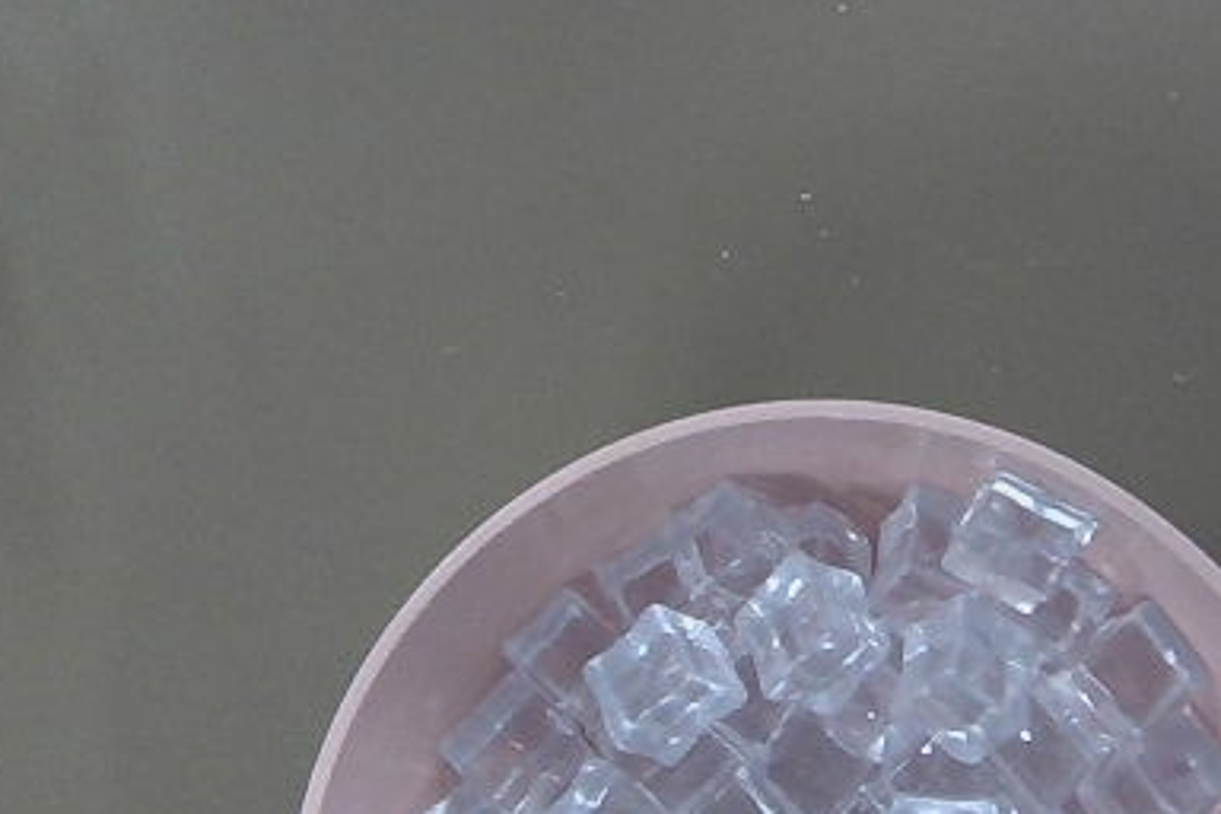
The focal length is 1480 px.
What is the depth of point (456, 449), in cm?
37.4
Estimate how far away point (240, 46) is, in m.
0.386
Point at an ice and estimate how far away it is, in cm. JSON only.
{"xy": [669, 682], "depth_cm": 30.2}
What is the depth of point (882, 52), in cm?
37.4
